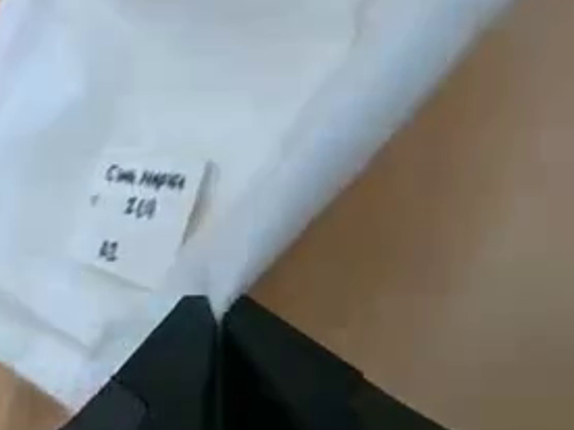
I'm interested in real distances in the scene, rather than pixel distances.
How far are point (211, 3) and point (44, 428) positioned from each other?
5.21 inches

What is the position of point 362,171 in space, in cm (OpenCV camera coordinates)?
(1.8, -1.1, 17.4)

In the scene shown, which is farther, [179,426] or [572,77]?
[572,77]

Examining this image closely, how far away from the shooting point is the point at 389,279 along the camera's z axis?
0.166m

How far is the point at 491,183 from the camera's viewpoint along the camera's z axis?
163 millimetres

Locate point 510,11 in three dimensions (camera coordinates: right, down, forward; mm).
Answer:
(51, -48, 170)

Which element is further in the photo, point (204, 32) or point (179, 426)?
point (204, 32)

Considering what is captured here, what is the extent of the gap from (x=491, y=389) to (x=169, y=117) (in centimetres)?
10.5

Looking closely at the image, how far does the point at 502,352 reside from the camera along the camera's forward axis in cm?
15.5

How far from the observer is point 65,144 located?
0.197 m

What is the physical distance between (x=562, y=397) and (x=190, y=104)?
11.2cm

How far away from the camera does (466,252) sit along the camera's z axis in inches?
6.37

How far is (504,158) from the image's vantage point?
0.163 metres

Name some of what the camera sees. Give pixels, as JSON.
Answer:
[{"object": "small label", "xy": [148, 215]}]

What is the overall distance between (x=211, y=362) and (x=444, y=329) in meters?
0.091

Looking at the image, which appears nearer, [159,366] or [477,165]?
[159,366]

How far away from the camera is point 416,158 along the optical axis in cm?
17.0

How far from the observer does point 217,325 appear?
9.2 cm
